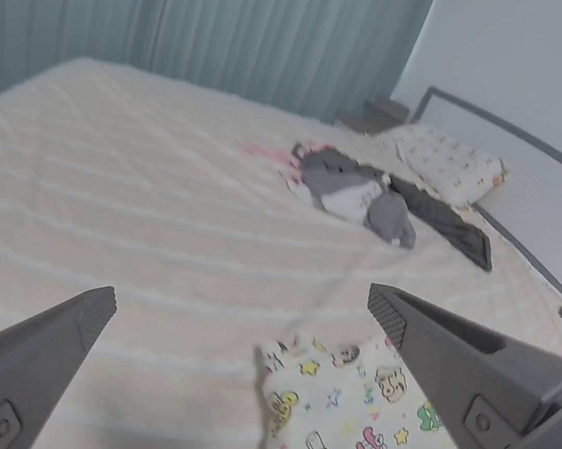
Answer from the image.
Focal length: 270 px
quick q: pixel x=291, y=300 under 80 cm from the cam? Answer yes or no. yes
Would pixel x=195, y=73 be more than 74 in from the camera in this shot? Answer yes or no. no
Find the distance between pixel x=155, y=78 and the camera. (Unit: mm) approx. 988 mm
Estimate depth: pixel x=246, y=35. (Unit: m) approx. 1.234 m
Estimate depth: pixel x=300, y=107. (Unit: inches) approx. 66.1 in
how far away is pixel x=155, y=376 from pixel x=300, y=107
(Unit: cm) approx. 172.4 cm
